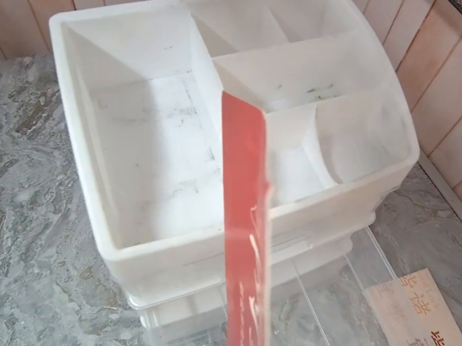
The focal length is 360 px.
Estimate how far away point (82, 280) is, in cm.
43.0
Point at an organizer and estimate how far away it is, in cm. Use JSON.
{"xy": [302, 24], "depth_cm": 32.3}
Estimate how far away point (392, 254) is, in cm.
48.9
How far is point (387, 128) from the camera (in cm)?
29.4
